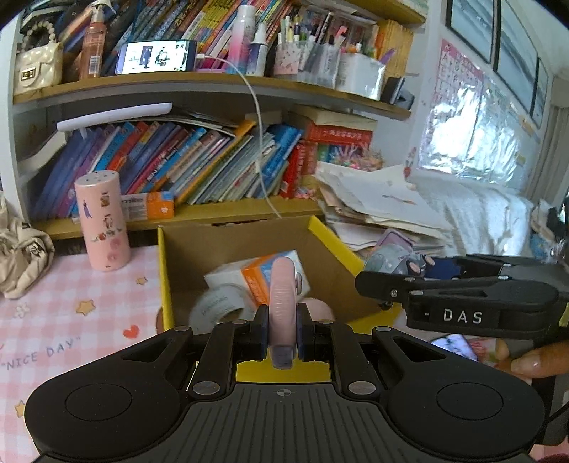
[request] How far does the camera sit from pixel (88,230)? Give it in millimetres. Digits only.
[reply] 350
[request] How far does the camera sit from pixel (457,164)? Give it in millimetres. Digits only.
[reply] 1251
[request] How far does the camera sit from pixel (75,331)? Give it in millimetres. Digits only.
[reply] 279
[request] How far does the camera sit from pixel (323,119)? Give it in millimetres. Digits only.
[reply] 591
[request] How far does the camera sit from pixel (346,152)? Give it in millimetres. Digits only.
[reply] 665
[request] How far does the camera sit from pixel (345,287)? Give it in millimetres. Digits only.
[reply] 358
